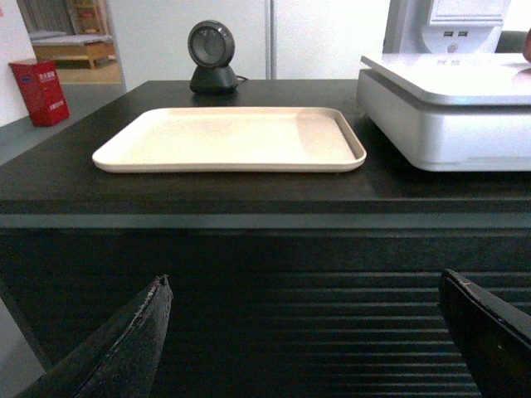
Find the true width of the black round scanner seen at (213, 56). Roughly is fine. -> 3 inches
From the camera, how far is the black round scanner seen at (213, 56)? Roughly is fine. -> 26 inches
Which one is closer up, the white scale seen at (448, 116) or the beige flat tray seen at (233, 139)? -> The white scale
